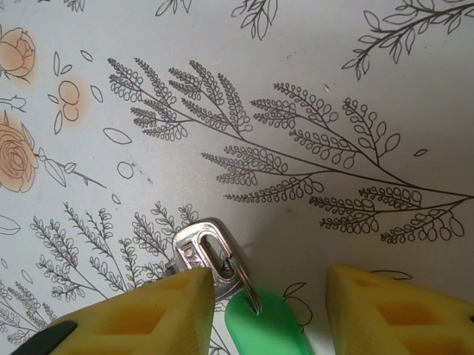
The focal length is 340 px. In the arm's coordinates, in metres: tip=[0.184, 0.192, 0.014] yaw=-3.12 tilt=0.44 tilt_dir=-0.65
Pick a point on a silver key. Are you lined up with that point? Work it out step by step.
Silver key: at (199, 244)
Going straight down, the gripper lands at: (277, 272)
Error right in the image ≈ -0.024 m
Error up in the image ≈ 0.006 m
Image right, in the arm's axes = (cos(yaw), sin(yaw)) = (cos(-3.12), sin(-3.12)) = (-1.000, -0.022)
Image up, in the arm's axes = (-sin(yaw), cos(yaw)) = (0.022, -1.000)
Move = error right * image right + error up * image up = -0.024 * (-1.000, -0.022) + 0.006 * (0.022, -1.000) = (0.024, -0.005) m
Goal = tip + move = (0.184, 0.192) + (0.024, -0.005) = (0.208, 0.187) m
Distance to move = sqrt(0.024^2 + (-0.005)^2) = 0.025 m
Lined up (within 0.02 m)? 0.025 >= 0.02, so no
